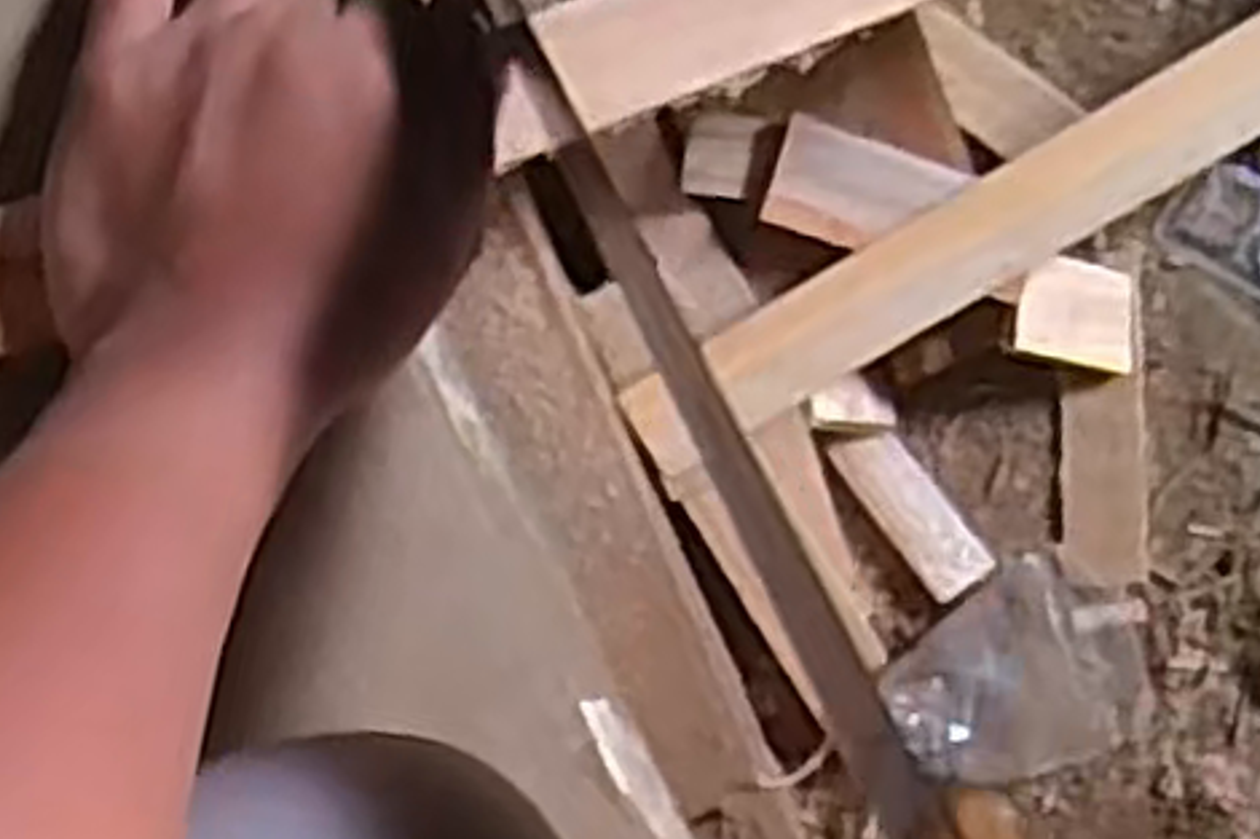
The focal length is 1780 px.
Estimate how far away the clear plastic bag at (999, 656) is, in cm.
66.5
